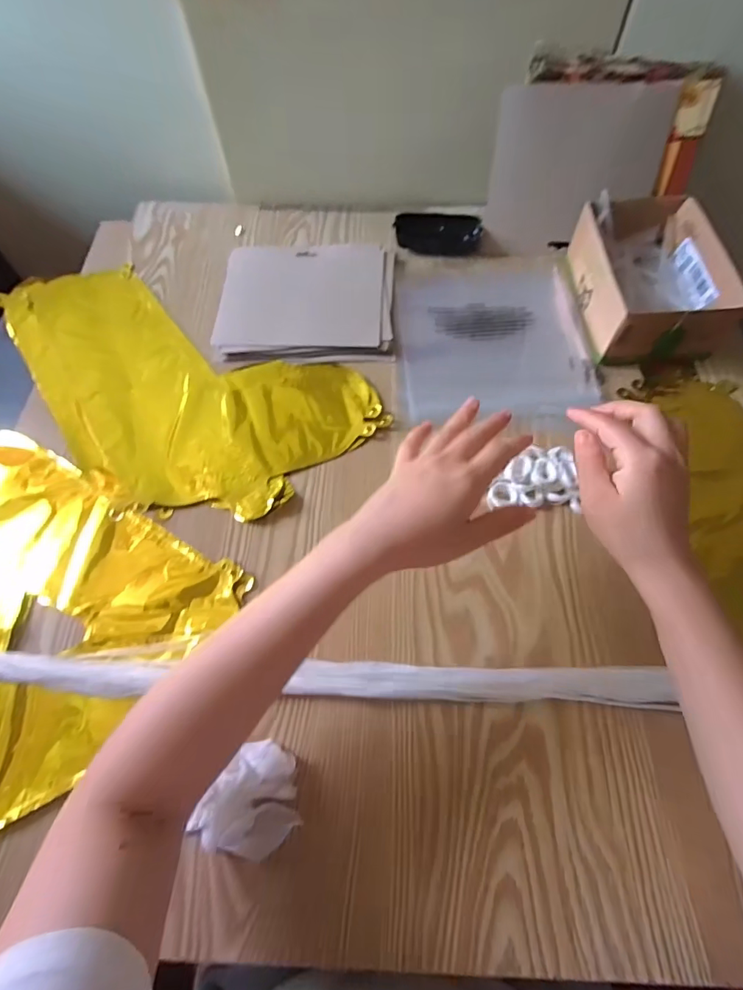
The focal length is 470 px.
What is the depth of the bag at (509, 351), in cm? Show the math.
Edge pixels: (396, 341), (586, 341)
Actual size ≈ 22.0 cm
Size in the image = 586 − 396 = 190 px
Distance = focal length × actual size / size in the image = 470 × 22.0 / 190 = 54.4 cm
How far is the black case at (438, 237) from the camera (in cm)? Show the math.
Edge pixels: (394, 232), (482, 235)
Actual size ≈ 11.3 cm
Size in the image = √((482 − 394)² + (235 − 232)²) = 88 px
Distance = focal length × actual size / size in the image = 470 × 11.3 / 88 = 60.4 cm
